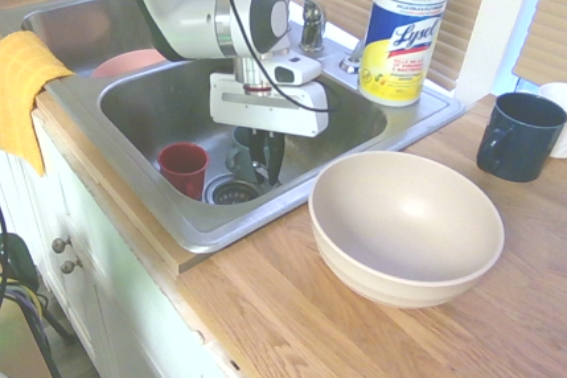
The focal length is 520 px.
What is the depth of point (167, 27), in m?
0.673
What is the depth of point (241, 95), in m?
0.812
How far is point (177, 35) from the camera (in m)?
0.676
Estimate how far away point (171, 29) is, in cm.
67.4
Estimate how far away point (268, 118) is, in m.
0.788
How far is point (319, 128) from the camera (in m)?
0.742
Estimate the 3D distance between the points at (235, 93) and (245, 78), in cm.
5.9
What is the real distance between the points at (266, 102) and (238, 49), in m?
0.146
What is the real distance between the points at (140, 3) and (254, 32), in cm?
14.4
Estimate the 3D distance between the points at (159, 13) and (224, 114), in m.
0.236
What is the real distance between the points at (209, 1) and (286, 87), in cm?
17.0
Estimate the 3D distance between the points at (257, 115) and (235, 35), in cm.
18.6
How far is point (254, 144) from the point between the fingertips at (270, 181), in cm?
6.9
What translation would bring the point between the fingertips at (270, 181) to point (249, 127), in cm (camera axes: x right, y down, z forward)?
-3.6, -8.8, -2.2
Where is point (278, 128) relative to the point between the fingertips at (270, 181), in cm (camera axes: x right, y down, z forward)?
0.4, -8.6, -6.5
